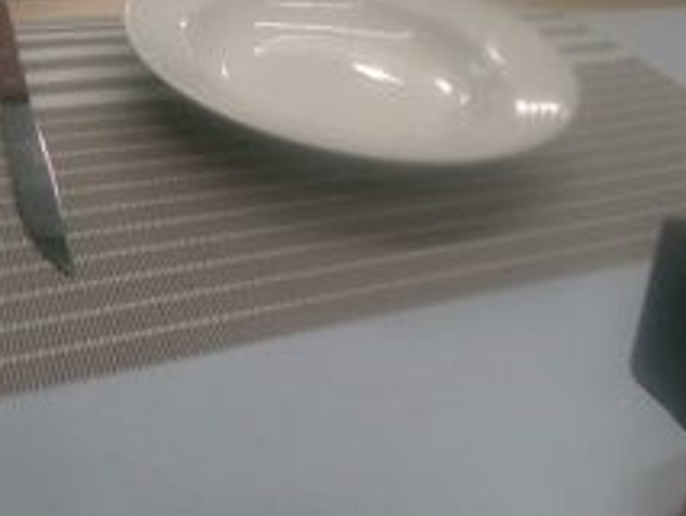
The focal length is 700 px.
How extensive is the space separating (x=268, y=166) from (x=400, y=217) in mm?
59

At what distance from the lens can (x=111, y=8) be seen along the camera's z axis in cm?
42.9

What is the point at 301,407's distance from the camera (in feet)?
0.698

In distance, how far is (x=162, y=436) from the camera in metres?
0.193

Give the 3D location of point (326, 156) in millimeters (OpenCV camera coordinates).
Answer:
(-8, -45, 313)

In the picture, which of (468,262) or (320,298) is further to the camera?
(468,262)

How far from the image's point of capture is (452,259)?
280 millimetres

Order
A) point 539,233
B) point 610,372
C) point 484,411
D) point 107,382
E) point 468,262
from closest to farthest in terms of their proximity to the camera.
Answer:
point 107,382
point 484,411
point 610,372
point 468,262
point 539,233

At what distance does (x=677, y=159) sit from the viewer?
38.1 cm

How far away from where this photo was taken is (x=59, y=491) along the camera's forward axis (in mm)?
174

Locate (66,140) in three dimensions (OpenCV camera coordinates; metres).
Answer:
(-0.118, -0.050, 0.282)

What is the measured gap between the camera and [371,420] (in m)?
0.216

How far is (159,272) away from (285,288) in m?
0.044

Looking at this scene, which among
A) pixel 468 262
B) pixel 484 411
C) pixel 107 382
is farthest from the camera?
pixel 468 262

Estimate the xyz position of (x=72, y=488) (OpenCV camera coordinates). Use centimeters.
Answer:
(-7.1, 6.1, 17.6)

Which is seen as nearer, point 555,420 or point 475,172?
point 555,420

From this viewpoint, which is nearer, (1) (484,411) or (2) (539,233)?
(1) (484,411)

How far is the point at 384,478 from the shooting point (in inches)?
7.98

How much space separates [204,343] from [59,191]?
91 mm

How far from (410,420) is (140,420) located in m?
0.081

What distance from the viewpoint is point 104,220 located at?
250 mm

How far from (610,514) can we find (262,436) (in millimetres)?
99

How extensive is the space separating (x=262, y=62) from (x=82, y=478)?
0.232 m
